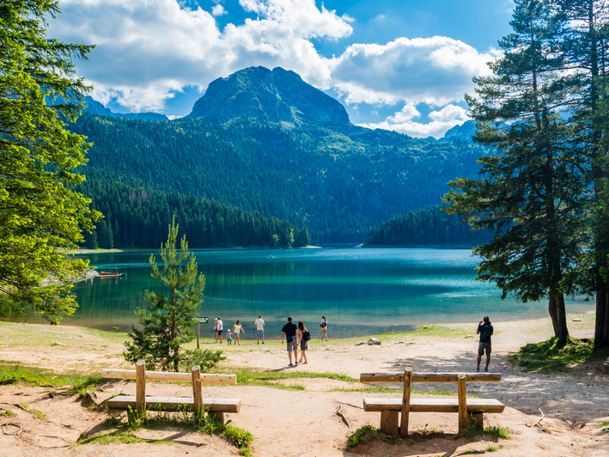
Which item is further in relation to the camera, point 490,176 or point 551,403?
point 490,176

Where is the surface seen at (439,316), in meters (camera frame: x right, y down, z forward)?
(12.17, 7.96, 35.74)

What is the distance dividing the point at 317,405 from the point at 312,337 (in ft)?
63.9

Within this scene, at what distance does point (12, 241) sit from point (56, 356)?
9.75 metres

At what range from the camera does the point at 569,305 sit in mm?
41247

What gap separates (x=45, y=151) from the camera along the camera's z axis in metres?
12.2

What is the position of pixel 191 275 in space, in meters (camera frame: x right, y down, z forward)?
(-4.03, 1.68, 13.96)

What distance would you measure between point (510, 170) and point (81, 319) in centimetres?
3437

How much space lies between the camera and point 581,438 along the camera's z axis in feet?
26.6

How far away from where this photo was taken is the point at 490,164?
19096 millimetres

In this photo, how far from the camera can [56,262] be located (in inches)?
478

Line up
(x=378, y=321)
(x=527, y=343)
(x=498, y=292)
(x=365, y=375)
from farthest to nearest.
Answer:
1. (x=498, y=292)
2. (x=378, y=321)
3. (x=527, y=343)
4. (x=365, y=375)

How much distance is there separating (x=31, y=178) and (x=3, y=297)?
6324 mm

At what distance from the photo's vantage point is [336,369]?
1648 centimetres

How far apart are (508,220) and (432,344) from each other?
26.9ft

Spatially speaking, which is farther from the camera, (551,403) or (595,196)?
(595,196)

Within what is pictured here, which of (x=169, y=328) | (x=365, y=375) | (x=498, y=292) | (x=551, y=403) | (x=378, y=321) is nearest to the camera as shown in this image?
(x=365, y=375)

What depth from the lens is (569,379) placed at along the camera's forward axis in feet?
45.2

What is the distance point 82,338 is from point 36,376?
15320 mm

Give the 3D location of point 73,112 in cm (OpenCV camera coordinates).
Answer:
(-786, -393, 1320)

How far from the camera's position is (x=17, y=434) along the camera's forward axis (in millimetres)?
7369

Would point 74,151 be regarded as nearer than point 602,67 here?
Yes

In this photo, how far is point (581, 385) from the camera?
12.8 meters
